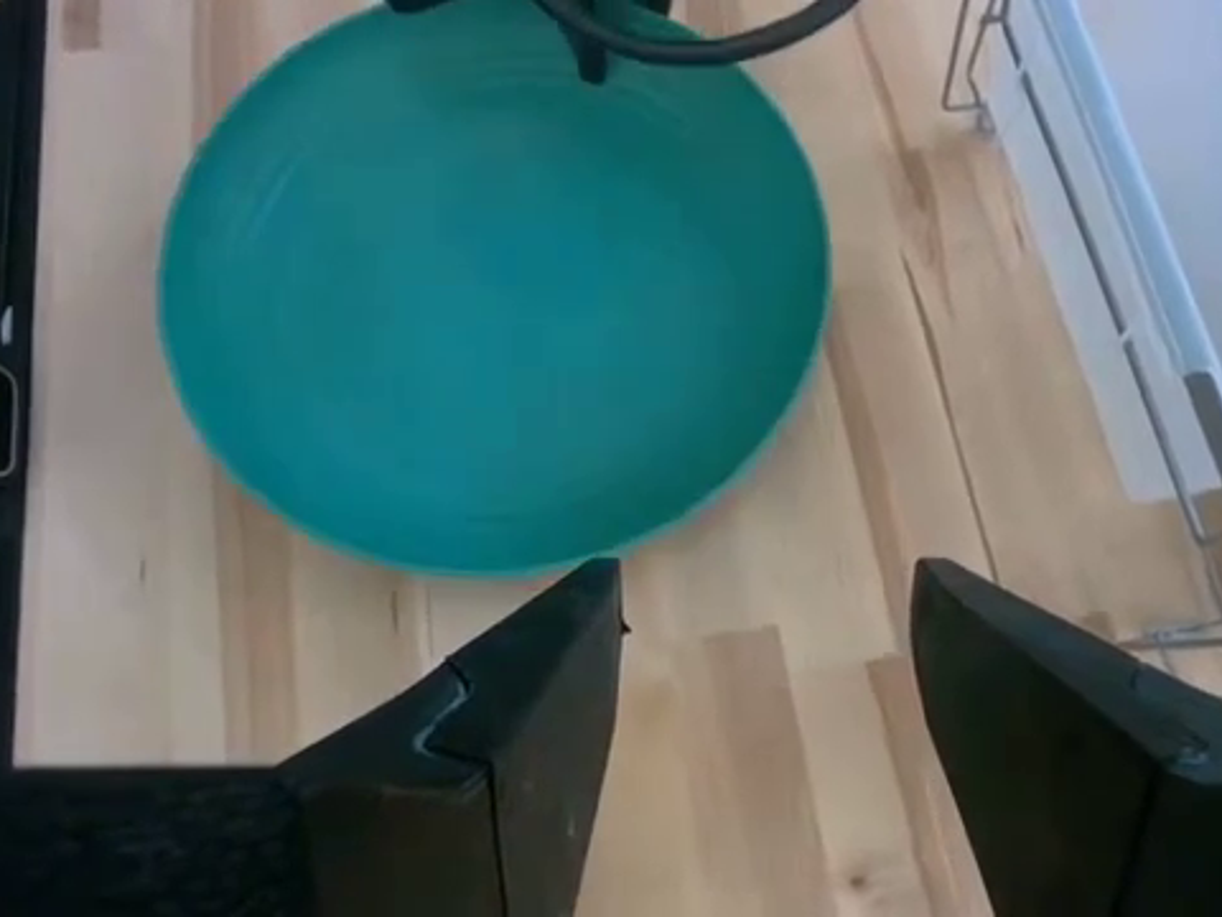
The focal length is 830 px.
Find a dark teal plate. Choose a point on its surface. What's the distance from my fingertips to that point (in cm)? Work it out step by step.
Where the fingertips would meet: pixel (798, 593), depth ≈ 10.9 cm
Dark teal plate: pixel (497, 263), depth ≈ 34.3 cm
Ahead = object depth - fingertip depth = 34.3 - 10.9 = 23.4 cm
Right of the fingertips ≈ -10.2 cm
Down from the fingertips ≈ -9.7 cm
Straight-line distance = sqrt(ahead^2 + right^2 + down^2) = sqrt(23.4^2 + (-10.2)^2 + (-9.7)^2) = 27.3 cm
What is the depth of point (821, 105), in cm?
38.8
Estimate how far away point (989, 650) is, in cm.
8.3
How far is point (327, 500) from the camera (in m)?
0.302
